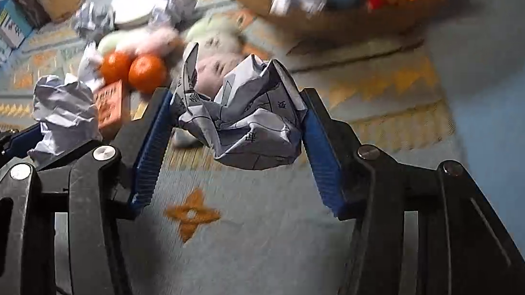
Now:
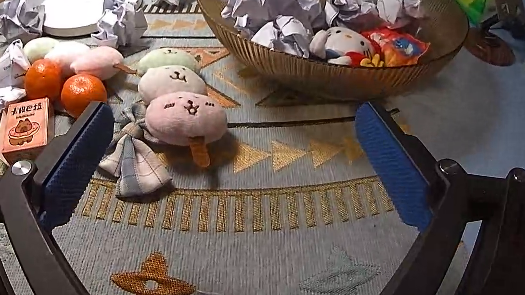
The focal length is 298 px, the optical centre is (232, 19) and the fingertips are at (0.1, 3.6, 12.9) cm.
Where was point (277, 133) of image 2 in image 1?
[303, 78]
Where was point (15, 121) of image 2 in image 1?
[98, 105]
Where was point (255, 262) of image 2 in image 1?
[270, 194]
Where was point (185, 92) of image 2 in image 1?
[218, 54]
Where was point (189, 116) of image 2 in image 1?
[216, 75]
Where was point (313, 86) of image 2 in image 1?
[335, 32]
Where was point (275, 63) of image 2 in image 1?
[292, 20]
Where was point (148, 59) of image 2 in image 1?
[193, 31]
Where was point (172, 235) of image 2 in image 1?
[210, 174]
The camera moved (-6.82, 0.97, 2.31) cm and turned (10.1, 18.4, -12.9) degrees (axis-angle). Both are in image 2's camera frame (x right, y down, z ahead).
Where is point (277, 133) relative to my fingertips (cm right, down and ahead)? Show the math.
Match in image 1: (303, 78)
Lens distortion: small
Without the rotation = (303, 78) rotated by (-10.1, -18.4, 12.9) degrees = (186, 138)
Disparity in x = 186 - 277 = -91 px
Pixels from centre = 186 - 232 = -46 px
Depth = (focal length × move right - pixels from centre × move ahead) / disparity = (298 × (-6.82) - (-46) × 2.31) / (-91) = (-2032.36 - (-106.26)) / (-91) = -1926.1 / (-91) = 21.2 cm
Right of the camera ≈ 3.4 cm
Down from the camera ≈ 8.6 cm
From the fingertips = (right, down, depth) - fingertips = (3.4, 8.6, 21.2) - (0.1, 3.6, 12.9) = (3.3, 5.0, 8.3) cm
If I closed now, would that point be between the fingertips? no
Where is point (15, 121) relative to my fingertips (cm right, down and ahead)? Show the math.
Match in image 1: (98, 105)
Lens distortion: too large to triangulate
Estimated depth ≈ 17.7 cm
Right of the camera ≈ -17.0 cm
Down from the camera ≈ 8.0 cm
From the fingertips = (right, down, depth) - fingertips = (-17.0, 8.0, 17.7) - (0.1, 3.6, 12.9) = (-17.1, 4.4, 4.8) cm
If I closed now, would that point be between the fingertips? no
